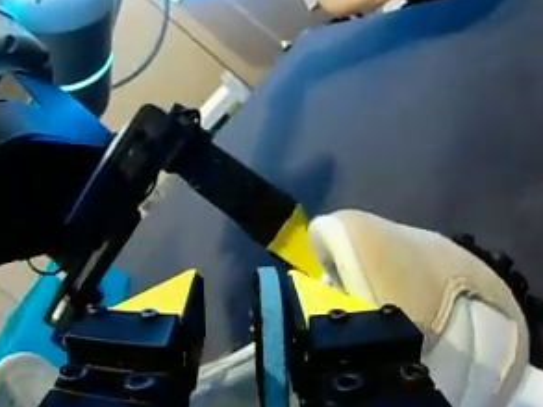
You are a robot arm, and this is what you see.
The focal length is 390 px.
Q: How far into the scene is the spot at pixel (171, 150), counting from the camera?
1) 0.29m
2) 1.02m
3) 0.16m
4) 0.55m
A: 3) 0.16m
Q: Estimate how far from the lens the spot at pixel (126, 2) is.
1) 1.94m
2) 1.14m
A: 1) 1.94m
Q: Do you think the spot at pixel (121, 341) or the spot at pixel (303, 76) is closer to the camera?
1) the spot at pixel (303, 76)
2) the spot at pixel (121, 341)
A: 2) the spot at pixel (121, 341)
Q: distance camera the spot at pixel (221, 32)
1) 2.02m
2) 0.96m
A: 1) 2.02m
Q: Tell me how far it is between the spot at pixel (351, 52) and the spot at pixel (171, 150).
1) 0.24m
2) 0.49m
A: 2) 0.49m
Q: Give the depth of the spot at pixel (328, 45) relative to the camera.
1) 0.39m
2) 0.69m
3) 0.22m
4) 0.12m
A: 2) 0.69m
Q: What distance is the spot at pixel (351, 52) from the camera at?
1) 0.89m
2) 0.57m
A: 2) 0.57m
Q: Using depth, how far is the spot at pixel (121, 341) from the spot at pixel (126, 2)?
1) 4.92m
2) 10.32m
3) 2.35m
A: 3) 2.35m
